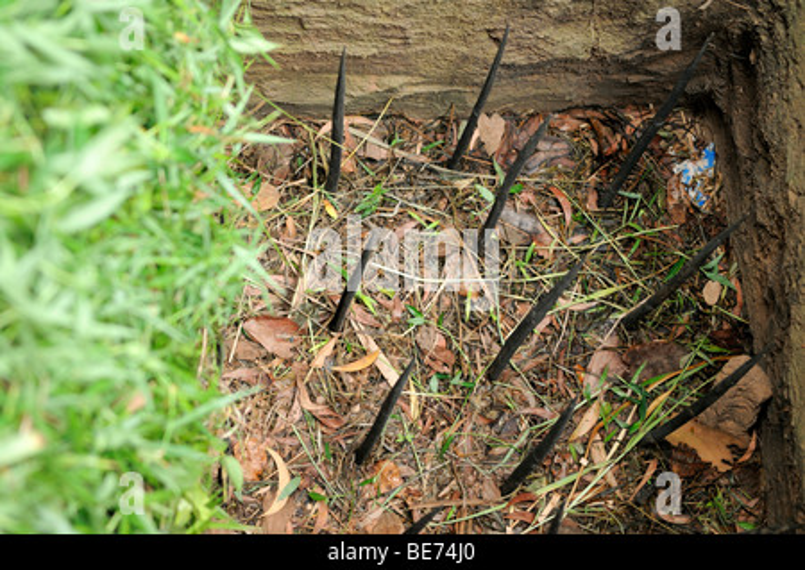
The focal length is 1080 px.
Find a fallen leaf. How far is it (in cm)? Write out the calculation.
Position in the image: (739, 401)
Endpoints: (725, 431), (754, 367)
Apparent size = √((754 − 725)² + (431 − 367)²) = 70 px
Physical size ≈ 11.2 cm
Depth = focal length × physical size / apparent size = 1080 × 11.2 / 70 = 172.8 cm
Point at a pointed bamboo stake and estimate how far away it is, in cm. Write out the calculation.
Position in the image: (652, 129)
Endpoints: (601, 206), (711, 34)
Apparent size = √((711 − 601)² + (206 − 34)²) = 204 px
Physical size ≈ 35.2 cm
Depth = focal length × physical size / apparent size = 1080 × 35.2 / 204 = 186.4 cm
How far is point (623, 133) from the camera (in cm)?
192.8
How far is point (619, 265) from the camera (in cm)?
184.2
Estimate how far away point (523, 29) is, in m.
1.810
